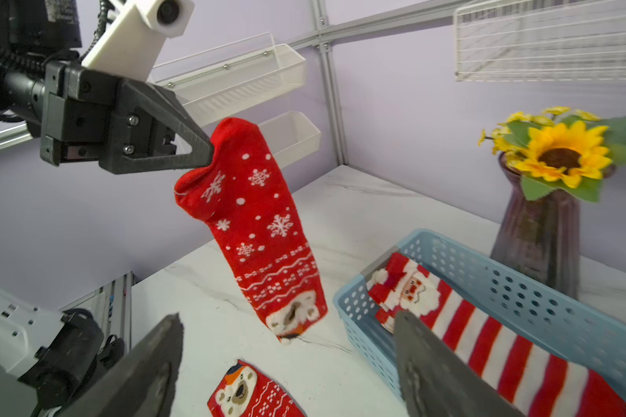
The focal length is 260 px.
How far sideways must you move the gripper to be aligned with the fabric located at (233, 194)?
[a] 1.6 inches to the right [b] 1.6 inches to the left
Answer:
[b]
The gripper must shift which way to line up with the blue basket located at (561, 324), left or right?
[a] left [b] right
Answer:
[b]
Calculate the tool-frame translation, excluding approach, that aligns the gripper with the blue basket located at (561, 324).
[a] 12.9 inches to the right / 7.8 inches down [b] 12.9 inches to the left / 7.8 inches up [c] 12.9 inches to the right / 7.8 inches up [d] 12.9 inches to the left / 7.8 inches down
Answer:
[a]
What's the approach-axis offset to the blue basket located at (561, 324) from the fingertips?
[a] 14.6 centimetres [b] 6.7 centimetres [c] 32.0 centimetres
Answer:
[a]
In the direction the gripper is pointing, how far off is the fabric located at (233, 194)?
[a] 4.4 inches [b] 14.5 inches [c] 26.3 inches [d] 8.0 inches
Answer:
[a]
